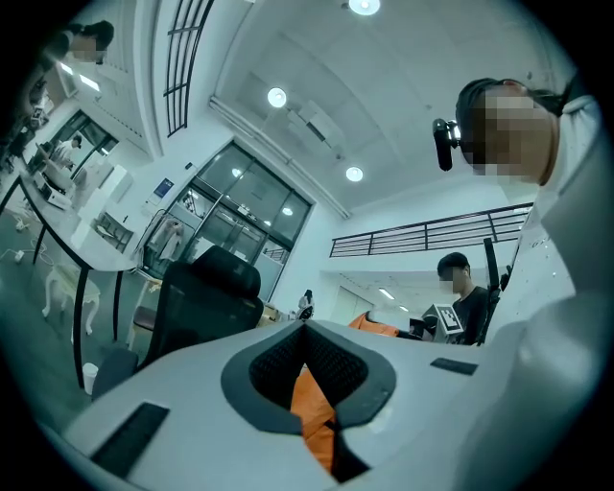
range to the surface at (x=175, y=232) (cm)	249
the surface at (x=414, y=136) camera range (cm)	318
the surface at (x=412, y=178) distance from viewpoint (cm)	428
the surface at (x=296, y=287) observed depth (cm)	456
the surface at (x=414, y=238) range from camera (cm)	331
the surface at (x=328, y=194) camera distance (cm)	512
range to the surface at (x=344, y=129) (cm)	393
